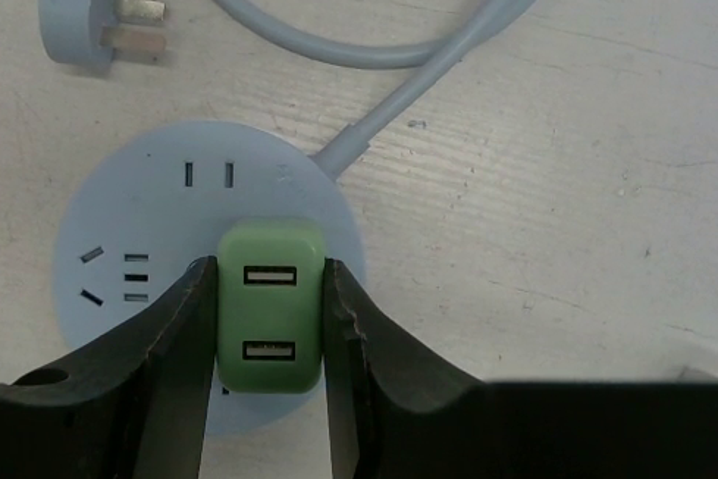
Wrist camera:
**Question:** If I flick the round blue socket sideways toward whichever left-or-right border of the image is closest, does it go right or left?
**Answer:** left

**Question:** In a NumPy image array indexed as img[row, col] with row 0 at the top, is the row index of the green plug larger than that of the round blue socket?
**Answer:** yes

**Question:** Between the claim that the green plug is further left than the round blue socket and the claim that the round blue socket is further left than the green plug, which is mistaken, the first claim or the second claim?
**Answer:** the first claim

**Question:** If the photo is cropped starting at the lower edge, would the round blue socket be removed before the green plug?
**Answer:** no

